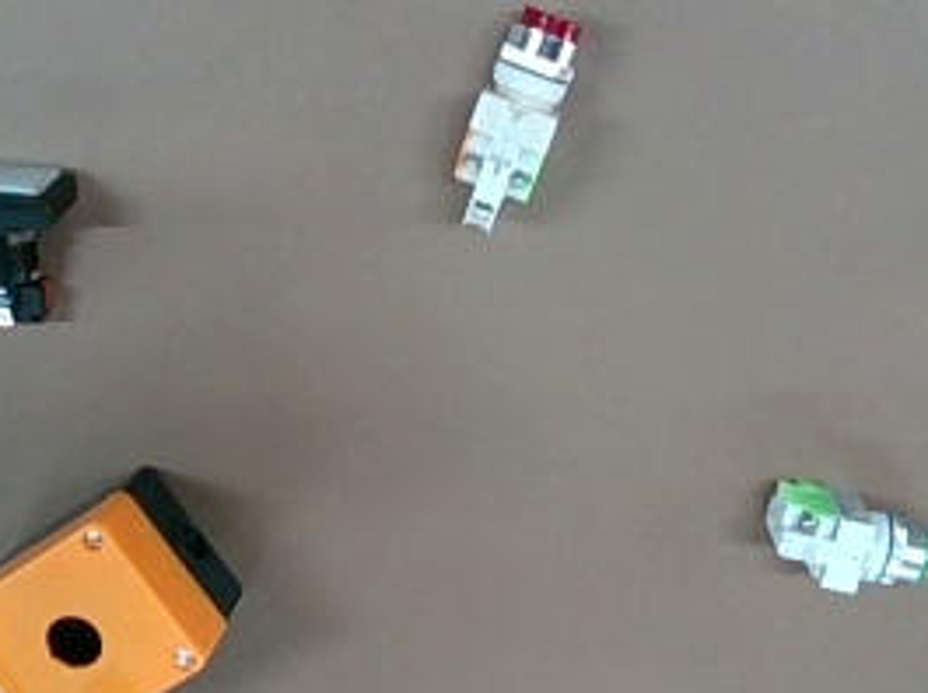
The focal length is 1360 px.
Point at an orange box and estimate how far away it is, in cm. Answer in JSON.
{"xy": [113, 610], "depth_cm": 50.9}
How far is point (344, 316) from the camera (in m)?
0.547
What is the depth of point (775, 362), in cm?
54.6
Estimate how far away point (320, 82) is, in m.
0.525
